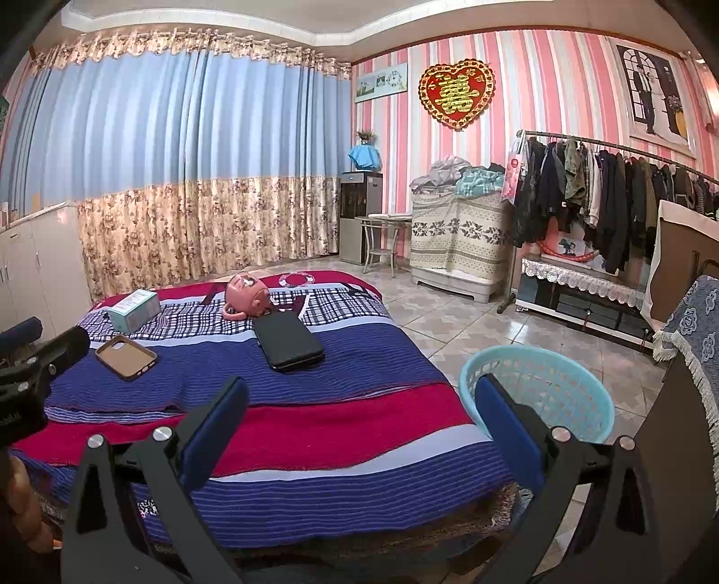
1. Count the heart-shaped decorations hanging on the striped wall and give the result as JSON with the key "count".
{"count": 1}
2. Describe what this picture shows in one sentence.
Black grippers with blue pads are in front of a bed with a striped blanket and several small items on it, in a bedroom with blue and floral curtains, pink striped wallpaper, a clothes rack and a light blue plastic basket.
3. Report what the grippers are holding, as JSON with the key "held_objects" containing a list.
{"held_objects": []}
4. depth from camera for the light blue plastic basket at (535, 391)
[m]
0.41
